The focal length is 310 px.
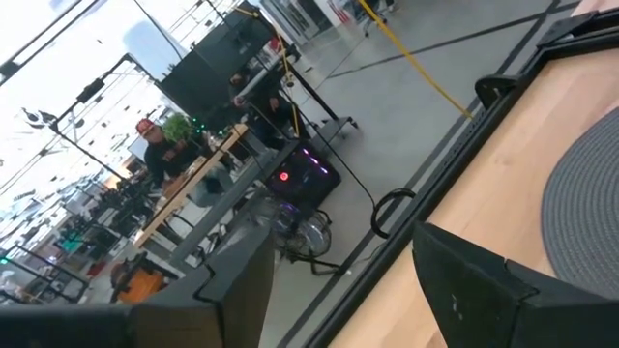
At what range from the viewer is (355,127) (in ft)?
10.14

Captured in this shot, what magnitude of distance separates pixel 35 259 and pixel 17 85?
164.6cm

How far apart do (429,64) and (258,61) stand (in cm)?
160.0

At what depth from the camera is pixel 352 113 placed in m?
3.37

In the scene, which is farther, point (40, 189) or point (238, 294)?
point (40, 189)

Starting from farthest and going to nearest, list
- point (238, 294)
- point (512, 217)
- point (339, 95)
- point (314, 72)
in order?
1. point (314, 72)
2. point (339, 95)
3. point (512, 217)
4. point (238, 294)

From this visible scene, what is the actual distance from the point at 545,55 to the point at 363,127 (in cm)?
248.5

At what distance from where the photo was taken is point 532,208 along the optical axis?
35.9cm

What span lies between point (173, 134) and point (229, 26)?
96.1 centimetres

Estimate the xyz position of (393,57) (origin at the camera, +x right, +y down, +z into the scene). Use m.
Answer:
(0.977, -1.442, 3.754)

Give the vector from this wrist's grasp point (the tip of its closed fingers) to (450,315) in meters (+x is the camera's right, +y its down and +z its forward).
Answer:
(0.026, 0.017, -0.029)

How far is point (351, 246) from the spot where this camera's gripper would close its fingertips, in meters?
1.87

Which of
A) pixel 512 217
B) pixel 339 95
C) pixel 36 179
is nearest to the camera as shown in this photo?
pixel 512 217

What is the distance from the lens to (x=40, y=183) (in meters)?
2.80

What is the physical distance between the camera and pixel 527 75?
49.6 centimetres

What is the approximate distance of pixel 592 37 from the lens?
0.45 m

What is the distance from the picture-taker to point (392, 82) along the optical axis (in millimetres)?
3237

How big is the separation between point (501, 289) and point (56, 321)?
7.1cm

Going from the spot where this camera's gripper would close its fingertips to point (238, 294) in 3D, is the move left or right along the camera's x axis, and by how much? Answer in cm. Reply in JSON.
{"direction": "left", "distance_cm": 2.6}

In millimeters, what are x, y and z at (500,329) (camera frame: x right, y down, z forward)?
(38, 30, 62)

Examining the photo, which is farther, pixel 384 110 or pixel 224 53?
pixel 384 110

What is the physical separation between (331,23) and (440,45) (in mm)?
2357

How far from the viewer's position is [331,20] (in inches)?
196.18

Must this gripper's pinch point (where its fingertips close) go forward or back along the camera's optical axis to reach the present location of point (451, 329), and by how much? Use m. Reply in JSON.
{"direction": "back", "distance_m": 0.029}

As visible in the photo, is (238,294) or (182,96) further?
(182,96)

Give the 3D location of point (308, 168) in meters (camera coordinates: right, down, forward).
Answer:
(-0.030, -0.067, 2.433)

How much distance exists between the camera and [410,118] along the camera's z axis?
2488mm
